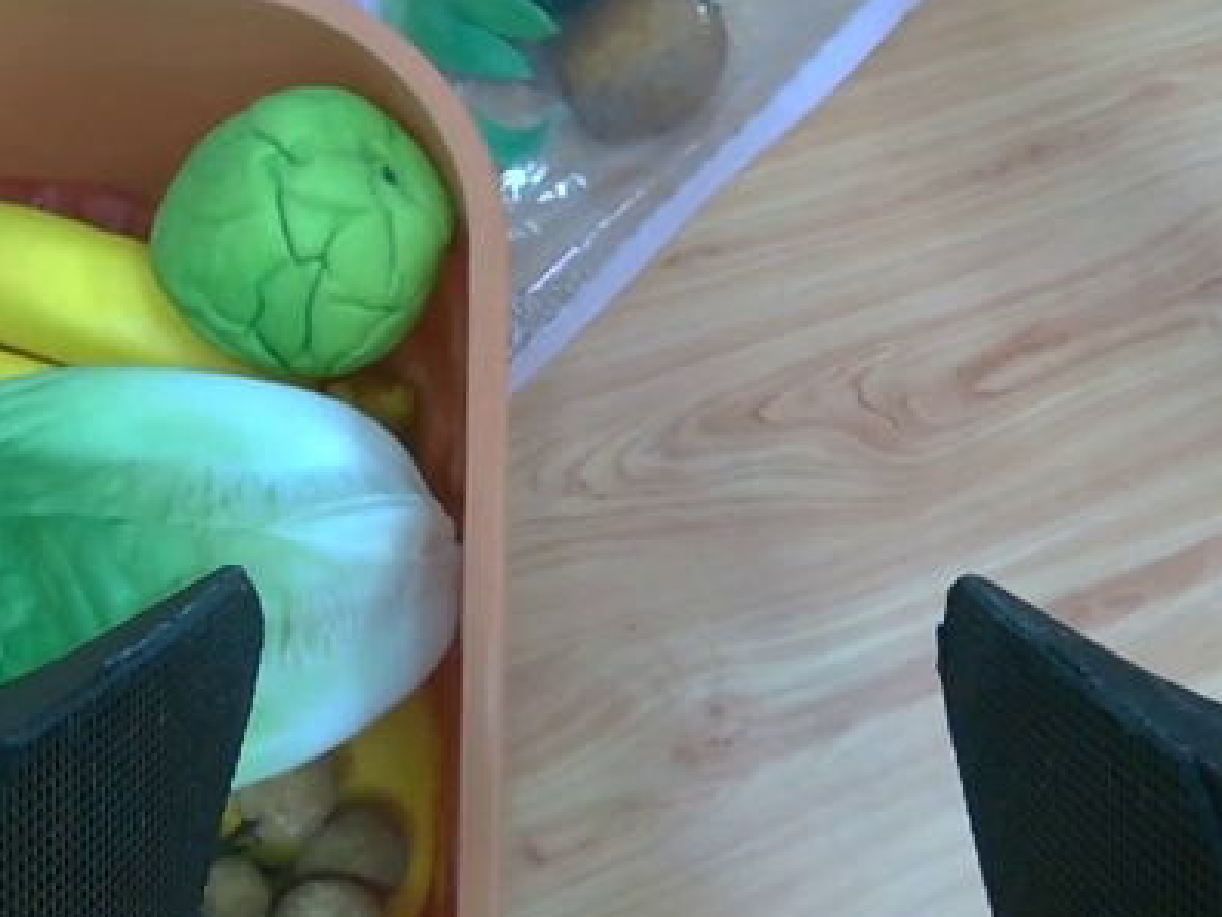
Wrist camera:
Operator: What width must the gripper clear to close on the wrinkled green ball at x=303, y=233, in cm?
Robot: 6.9 cm.
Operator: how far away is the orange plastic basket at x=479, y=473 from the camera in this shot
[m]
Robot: 0.260 m.
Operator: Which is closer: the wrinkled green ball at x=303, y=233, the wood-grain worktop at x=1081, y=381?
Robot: The wrinkled green ball.
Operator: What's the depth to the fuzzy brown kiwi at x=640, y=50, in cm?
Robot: 43.4 cm.
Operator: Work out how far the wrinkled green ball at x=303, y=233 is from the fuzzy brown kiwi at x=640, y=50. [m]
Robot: 0.207 m.
